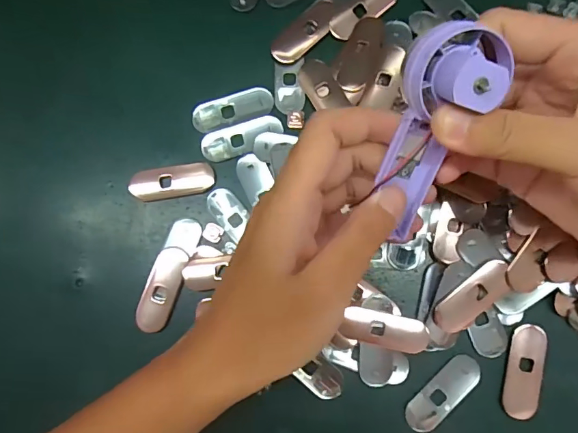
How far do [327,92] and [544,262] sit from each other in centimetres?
15.4

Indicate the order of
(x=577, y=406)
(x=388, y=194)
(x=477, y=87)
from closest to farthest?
1. (x=477, y=87)
2. (x=388, y=194)
3. (x=577, y=406)

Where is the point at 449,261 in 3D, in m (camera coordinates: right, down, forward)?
(0.091, 0.025, 0.259)

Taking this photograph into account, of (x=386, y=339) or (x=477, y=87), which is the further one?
(x=386, y=339)

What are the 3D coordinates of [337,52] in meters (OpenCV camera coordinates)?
(0.030, -0.101, 0.282)

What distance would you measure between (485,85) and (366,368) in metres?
0.160

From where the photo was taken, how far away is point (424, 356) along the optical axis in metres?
0.256

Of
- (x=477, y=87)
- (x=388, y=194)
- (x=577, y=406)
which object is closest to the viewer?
(x=477, y=87)

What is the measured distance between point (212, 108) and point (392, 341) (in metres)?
0.174

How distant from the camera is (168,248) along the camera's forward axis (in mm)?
270

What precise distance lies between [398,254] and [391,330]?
44 millimetres

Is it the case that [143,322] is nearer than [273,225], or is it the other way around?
[273,225]

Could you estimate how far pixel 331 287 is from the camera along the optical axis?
0.593 feet

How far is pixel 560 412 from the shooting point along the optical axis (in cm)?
25.2

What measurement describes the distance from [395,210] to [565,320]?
0.139 m

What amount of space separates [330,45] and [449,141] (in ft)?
0.448

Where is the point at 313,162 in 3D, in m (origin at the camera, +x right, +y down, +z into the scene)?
(0.010, -0.022, 0.187)

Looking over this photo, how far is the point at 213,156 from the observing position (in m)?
0.276

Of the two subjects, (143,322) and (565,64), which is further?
(143,322)

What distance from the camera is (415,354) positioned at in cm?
25.6

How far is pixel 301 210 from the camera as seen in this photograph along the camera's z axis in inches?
7.20

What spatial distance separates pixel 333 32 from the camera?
0.284 metres

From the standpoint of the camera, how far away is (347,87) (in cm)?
27.3
